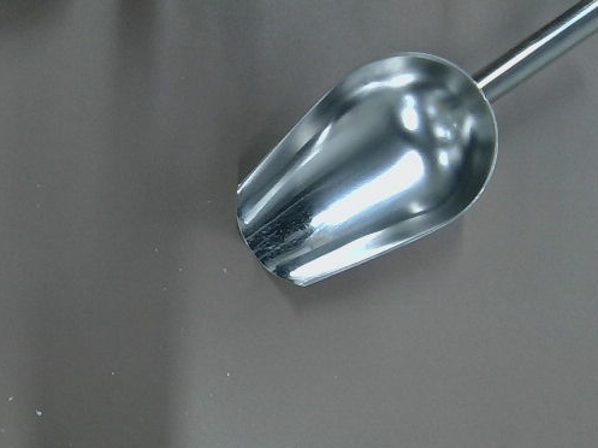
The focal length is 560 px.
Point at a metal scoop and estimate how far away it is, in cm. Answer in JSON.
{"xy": [372, 166], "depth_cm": 31.3}
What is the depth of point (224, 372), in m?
0.337
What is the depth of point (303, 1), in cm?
33.6
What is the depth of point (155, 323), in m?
0.338
